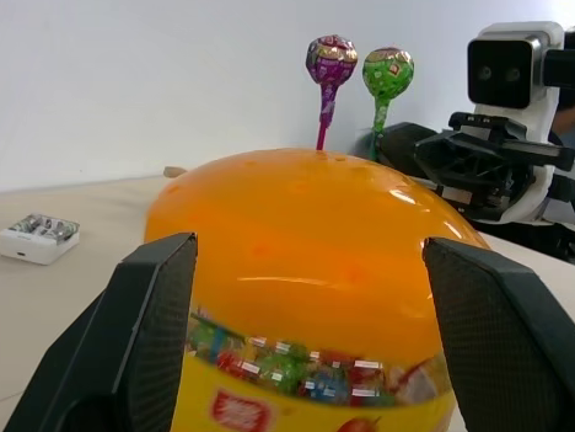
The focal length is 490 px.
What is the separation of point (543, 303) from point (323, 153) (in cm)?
14.5

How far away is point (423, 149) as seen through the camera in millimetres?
273

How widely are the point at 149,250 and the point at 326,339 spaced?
67 mm

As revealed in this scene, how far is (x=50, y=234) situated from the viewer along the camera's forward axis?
1.652 feet

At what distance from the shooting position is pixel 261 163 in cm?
18.1

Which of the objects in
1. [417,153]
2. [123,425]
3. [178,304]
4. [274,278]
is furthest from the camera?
[417,153]

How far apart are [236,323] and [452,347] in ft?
0.222

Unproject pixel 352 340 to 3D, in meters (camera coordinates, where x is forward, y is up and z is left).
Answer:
(0.138, -0.035, -0.018)

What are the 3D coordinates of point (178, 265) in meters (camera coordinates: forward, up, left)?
(0.089, -0.009, 0.020)

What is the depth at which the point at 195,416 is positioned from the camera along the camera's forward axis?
6.01 inches

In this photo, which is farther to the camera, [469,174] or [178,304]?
[469,174]

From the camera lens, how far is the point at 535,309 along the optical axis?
0.225 feet

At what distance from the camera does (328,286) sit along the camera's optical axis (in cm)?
13.7

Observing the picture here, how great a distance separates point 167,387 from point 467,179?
9.15 inches

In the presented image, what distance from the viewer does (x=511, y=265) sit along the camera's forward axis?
0.080m

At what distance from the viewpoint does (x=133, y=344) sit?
62mm

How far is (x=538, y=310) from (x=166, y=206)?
12.5cm

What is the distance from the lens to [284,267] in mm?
140

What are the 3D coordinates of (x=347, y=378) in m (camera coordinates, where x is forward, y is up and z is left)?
(0.139, -0.047, -0.017)

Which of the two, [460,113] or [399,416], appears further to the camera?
[460,113]

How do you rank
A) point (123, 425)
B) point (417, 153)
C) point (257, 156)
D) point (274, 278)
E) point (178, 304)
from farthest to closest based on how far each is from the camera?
point (417, 153)
point (257, 156)
point (274, 278)
point (178, 304)
point (123, 425)

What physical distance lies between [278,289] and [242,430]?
0.047 meters

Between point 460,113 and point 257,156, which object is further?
point 460,113
